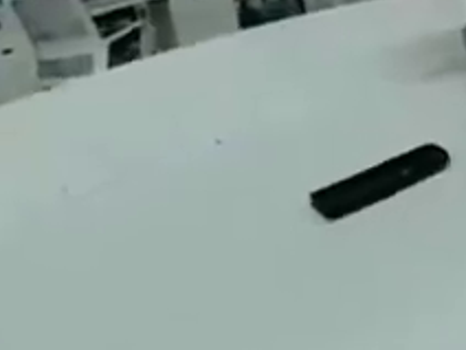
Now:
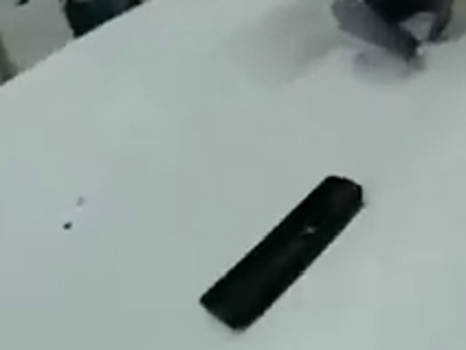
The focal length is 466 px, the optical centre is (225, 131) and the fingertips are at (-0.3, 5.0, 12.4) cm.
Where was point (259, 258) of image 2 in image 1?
[359, 180]
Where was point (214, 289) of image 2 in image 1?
[319, 191]
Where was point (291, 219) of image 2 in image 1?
[391, 162]
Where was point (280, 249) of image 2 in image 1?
[377, 178]
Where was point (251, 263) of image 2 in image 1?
[353, 182]
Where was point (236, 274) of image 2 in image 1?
[338, 186]
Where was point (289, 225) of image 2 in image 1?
[389, 165]
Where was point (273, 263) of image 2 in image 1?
[370, 185]
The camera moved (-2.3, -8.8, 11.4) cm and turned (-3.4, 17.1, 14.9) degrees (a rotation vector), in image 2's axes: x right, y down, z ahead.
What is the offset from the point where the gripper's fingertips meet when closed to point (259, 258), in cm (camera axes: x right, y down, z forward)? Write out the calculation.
In image 1: (359, 180)
Lens distortion: small
With the camera's turn undone = (359, 180) rotated by (3.4, -17.1, -14.9) degrees = (222, 134)
Disparity in y = 134 - 258 = -124 px
Pixels from centre = 134 - 131 = 3 px
Depth = (focal length * move down - pixels from centre * move ahead) / disparity = (466 * (-8.8) - 3 * 11.4) / (-124) = (-4100.8 - 34.2) / (-124) = -4135 / (-124) = 33.3 cm
Right of the camera ~ 2.5 cm
Down from the camera ~ 9.4 cm
Offset = (right, down, depth) - fingertips = (2.5, 9.4, 33.3) - (-0.3, 5.0, 12.4) = (2.8, 4.4, 20.9) cm
Would the fingertips close on that exact spot? no
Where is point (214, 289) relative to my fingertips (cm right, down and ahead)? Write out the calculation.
In image 1: (319, 191)
Lens distortion: small
With the camera's turn undone = (319, 191) rotated by (3.4, -17.1, -14.9) degrees = (188, 155)
Disparity in y = 155 - 289 = -134 px
Pixels from centre = 155 - 131 = 24 px
Depth = (focal length * move down - pixels from centre * move ahead) / disparity = (466 * (-8.8) - 24 * 11.4) / (-134) = (-4100.8 - 273.6) / (-134) = -4374.4 / (-134) = 32.6 cm
Right of the camera ~ -0.8 cm
Down from the camera ~ 11.5 cm
Offset = (right, down, depth) - fingertips = (-0.8, 11.5, 32.6) - (-0.3, 5.0, 12.4) = (-0.5, 6.5, 20.2) cm
Would the fingertips close on that exact spot? no
